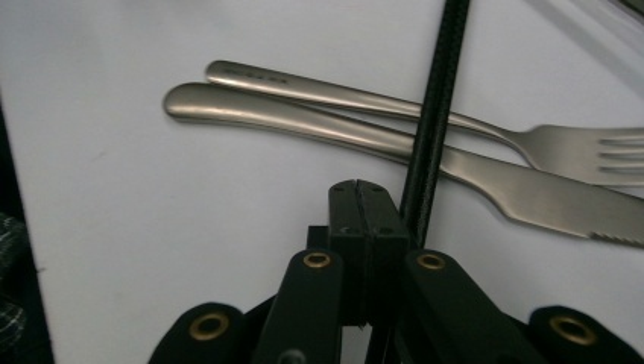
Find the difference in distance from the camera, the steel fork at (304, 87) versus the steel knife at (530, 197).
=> Roughly 2.2 cm.
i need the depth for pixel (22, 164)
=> Looks like 13.4 cm.
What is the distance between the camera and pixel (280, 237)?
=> I'd estimate 11.5 cm.
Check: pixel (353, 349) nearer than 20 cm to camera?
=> yep
